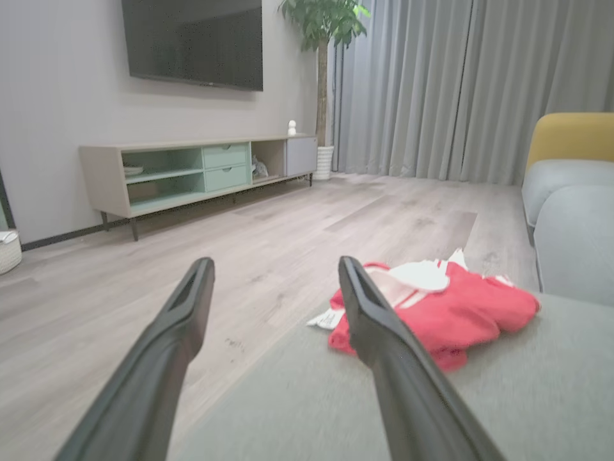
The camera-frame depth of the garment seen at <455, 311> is 1.0 feet.
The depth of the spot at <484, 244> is 5.5 feet.
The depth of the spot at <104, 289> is 3.8 feet.
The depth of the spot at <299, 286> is 4.0 feet.
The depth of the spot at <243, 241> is 5.6 feet.
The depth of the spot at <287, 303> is 3.6 feet.
